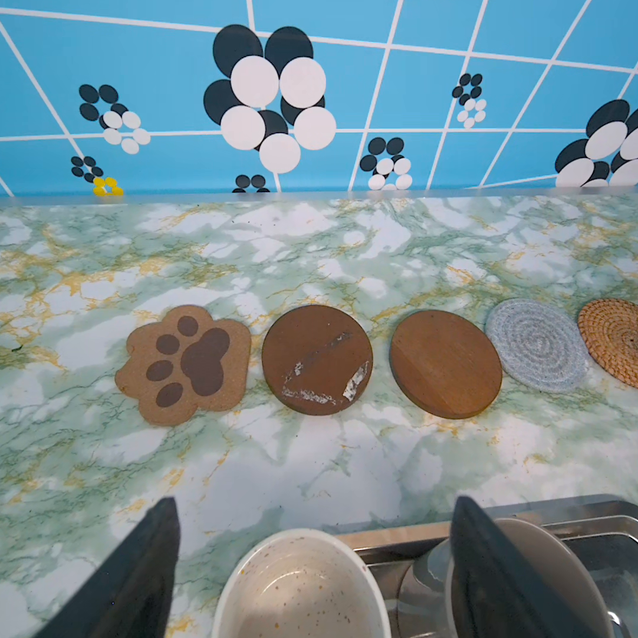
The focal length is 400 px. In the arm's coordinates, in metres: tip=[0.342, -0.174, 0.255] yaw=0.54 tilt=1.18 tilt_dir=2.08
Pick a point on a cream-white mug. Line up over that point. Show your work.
Cream-white mug: at (297, 604)
Going straight down, the gripper lands at: (284, 607)
Offset right in the image ≈ 0.009 m
Offset up in the image ≈ 0.002 m
Image right, in the arm's axes = (cos(yaw), sin(yaw)) = (cos(0.54), sin(0.54)) = (0.858, 0.514)
Image up, in the arm's axes = (-sin(yaw), cos(yaw)) = (-0.514, 0.858)
Move = offset right * image right + offset up * image up = 0.009 * (0.858, 0.514) + 0.002 * (-0.514, 0.858) = (0.007, 0.006) m
Target = tip + move = (0.342, -0.174) + (0.007, 0.006) = (0.349, -0.168) m
Distance to move = sqrt(0.007^2 + 0.006^2) = 0.009 m
Lined up already (within 0.02 m)? 0.009 < 0.02, so yes
